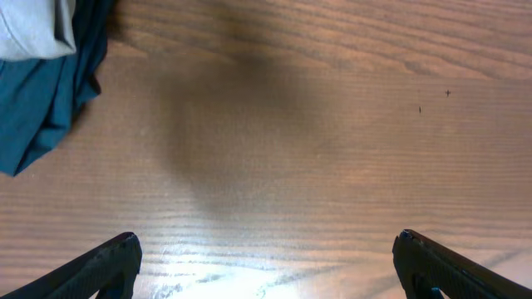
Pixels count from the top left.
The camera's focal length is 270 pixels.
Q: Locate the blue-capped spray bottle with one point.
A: can't see any blue-capped spray bottle
